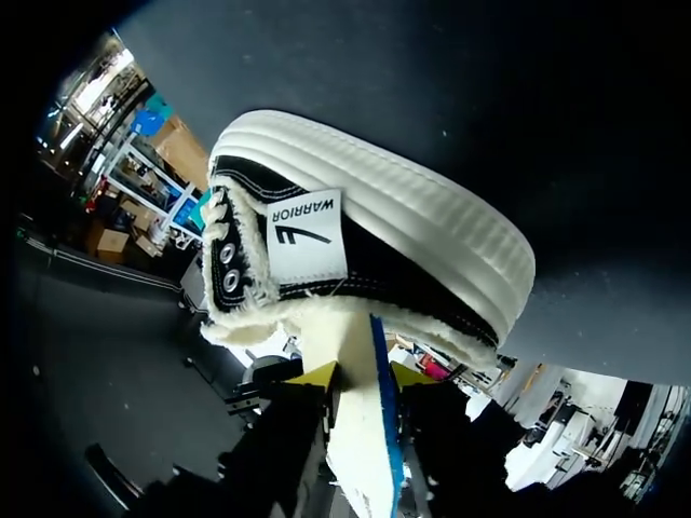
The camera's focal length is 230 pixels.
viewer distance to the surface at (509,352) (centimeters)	19.5
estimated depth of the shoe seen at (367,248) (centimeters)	8.2
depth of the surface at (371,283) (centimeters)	8.0
